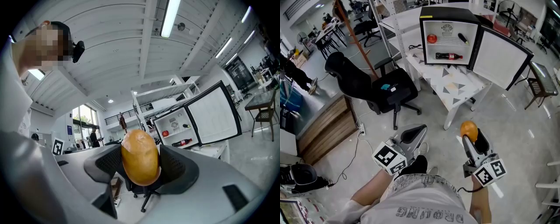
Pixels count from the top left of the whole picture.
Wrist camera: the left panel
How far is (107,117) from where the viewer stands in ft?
21.237

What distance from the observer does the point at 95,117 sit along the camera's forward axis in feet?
18.872

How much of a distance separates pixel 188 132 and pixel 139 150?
36.24 inches

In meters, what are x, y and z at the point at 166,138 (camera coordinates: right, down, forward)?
(0.361, 0.367, 0.825)

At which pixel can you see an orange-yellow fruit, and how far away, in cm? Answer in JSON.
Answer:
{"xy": [140, 158], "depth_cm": 8.7}

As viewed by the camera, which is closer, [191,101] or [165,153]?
[165,153]

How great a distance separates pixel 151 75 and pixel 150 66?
308 mm

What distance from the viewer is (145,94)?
139.6cm

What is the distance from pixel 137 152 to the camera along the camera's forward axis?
90 mm

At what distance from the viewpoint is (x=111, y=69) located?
4.876 ft

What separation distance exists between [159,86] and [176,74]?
3.330 meters

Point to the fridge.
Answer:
[181,129]

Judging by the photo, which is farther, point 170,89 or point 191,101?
point 170,89

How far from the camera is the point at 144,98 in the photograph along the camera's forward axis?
1515mm

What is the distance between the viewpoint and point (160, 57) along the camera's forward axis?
163.8 centimetres

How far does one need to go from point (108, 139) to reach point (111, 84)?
509.1 cm

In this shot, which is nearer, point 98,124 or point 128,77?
point 128,77

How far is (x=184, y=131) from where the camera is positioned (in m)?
0.758

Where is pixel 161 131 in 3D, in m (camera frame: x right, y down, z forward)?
(0.277, 0.255, 0.815)
